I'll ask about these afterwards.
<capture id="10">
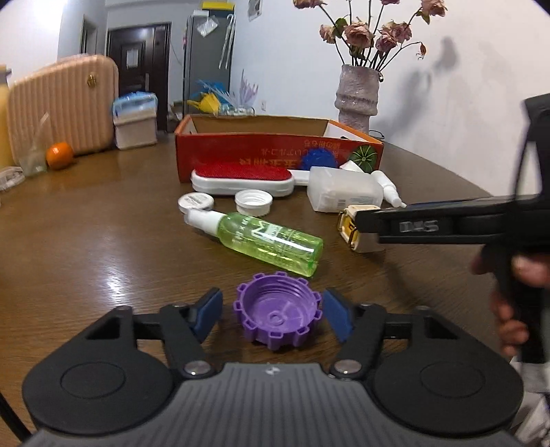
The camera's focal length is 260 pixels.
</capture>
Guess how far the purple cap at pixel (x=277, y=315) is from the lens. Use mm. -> It's roughly 149 millimetres from the lens.
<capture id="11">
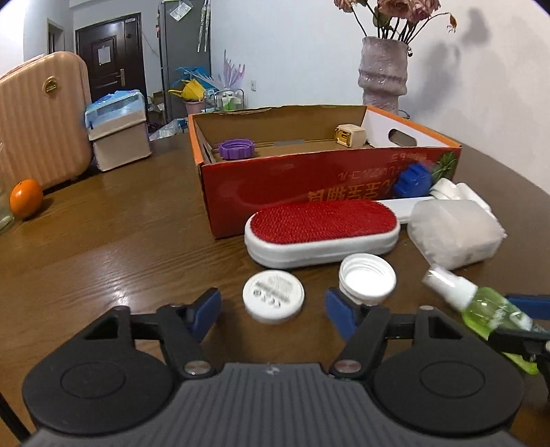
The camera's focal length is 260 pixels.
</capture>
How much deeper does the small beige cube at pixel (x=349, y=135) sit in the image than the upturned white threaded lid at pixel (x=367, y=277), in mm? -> 237 millimetres farther.
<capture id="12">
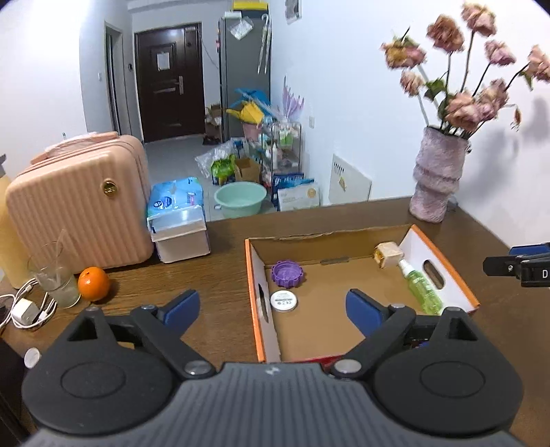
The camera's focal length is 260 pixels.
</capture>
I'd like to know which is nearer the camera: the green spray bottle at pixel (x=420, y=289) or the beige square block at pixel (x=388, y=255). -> That would be the green spray bottle.
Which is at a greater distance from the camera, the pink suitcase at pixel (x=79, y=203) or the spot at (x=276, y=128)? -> That would be the spot at (x=276, y=128).
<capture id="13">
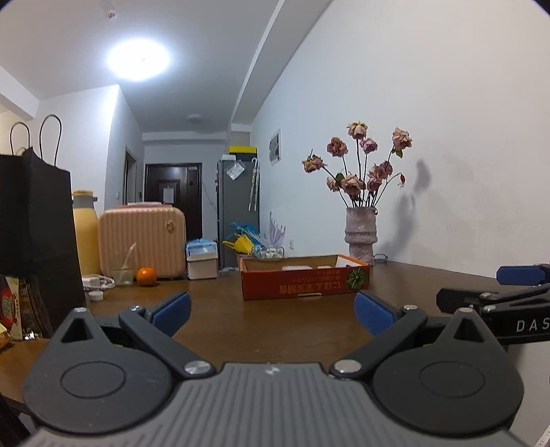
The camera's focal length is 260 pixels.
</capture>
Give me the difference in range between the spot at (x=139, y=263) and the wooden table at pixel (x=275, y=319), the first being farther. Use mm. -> Estimated 270 millimetres.
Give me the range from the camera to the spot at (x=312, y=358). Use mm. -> I'd estimate 309 millimetres.
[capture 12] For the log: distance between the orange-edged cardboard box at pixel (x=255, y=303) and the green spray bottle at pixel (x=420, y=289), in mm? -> My estimate is 272 millimetres.
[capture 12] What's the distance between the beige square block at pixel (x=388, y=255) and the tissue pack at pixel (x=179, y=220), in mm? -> That's roughly 375 millimetres.
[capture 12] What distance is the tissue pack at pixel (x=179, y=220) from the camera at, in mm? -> 415 millimetres from the camera.
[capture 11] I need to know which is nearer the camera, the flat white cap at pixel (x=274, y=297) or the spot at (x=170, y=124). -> The nearer one is the flat white cap at pixel (x=274, y=297).
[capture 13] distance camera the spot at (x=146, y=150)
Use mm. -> Its depth is about 4491 millimetres.
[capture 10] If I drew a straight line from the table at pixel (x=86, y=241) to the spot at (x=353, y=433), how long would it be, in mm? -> 268 millimetres
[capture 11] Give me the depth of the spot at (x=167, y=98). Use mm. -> 2431 millimetres.
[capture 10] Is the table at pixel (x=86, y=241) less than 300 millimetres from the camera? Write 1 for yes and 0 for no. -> 1
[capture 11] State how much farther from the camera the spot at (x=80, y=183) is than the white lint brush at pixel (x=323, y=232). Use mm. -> By about 148 millimetres.
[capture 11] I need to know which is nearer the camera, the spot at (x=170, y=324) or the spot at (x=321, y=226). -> The spot at (x=170, y=324) is nearer.
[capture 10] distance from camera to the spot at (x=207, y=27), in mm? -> 2201 millimetres from the camera.
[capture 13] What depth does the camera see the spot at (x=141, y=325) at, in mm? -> About 79 millimetres from the camera.
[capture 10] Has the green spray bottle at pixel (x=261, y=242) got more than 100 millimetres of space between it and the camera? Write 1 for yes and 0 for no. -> 1
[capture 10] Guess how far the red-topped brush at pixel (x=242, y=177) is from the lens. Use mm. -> Estimated at 300 millimetres.
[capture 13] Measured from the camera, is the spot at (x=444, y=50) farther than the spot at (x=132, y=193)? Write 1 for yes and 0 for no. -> 0
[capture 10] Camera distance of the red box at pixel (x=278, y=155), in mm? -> Roughly 351 millimetres from the viewpoint.
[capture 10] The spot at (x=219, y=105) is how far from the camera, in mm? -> I'd estimate 2324 millimetres.
